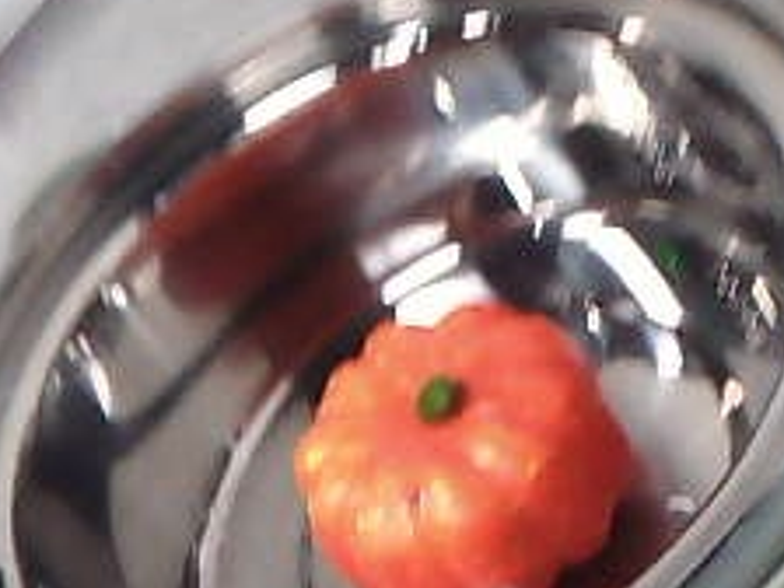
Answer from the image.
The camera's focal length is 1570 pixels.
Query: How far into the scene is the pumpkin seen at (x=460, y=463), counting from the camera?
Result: 36.4 cm
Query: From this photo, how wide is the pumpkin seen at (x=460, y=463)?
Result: 7.8 cm
